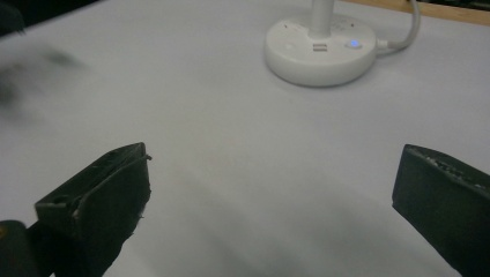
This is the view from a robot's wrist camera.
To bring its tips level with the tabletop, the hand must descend 75 millimetres.
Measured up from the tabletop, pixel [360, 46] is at 31 millimetres.
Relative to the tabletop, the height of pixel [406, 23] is 0 millimetres.
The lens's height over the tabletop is 164 millimetres.
